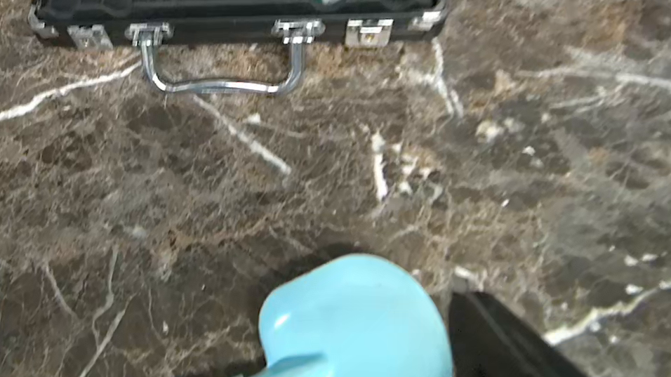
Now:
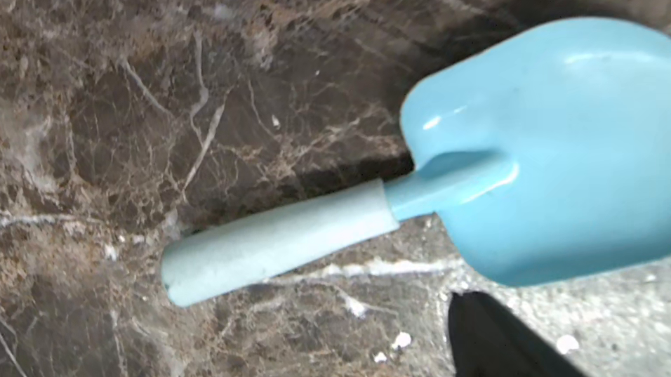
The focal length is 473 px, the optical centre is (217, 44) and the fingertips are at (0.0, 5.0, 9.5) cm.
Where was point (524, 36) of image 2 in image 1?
[334, 263]
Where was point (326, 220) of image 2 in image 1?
out of view
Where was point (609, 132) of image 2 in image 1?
[385, 338]
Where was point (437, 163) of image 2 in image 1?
[282, 363]
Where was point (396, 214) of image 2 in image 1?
out of view
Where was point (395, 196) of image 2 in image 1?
out of view
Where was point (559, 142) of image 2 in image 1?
[359, 348]
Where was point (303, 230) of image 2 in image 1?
out of view
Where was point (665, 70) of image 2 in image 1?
[410, 297]
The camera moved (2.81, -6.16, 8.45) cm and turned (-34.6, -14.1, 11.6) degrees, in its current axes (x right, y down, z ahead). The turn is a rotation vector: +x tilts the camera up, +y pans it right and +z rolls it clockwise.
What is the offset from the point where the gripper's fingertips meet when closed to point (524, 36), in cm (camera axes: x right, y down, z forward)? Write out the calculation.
In image 1: (334, 263)
Lens distortion: small, but non-square pixels can throw off triangulation
Depth by eye ~ 15.1 cm
Right of the camera = (x - centre x) * depth / focal length = (524 - 217) * 15.1 / 473 = 9.8 cm
Down from the camera = (y - centre y) * depth / focal length = (36 - 44) * 15.1 / 473 = -0.3 cm
Offset = (right, down, depth) - fingertips = (9.8, -0.3, 15.1) - (0.0, 5.0, 9.5) = (9.8, -5.3, 5.6) cm
Between the fingers? no
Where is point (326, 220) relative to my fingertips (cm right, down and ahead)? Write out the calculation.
In image 1: out of view, so can't triangulate
Depth by eye ~ 17.9 cm
Right of the camera ~ 4.1 cm
Down from the camera ~ 6.2 cm
Offset = (right, down, depth) - fingertips = (4.1, 6.2, 17.9) - (0.0, 5.0, 9.5) = (4.1, 1.2, 8.4) cm
Between the fingers? no
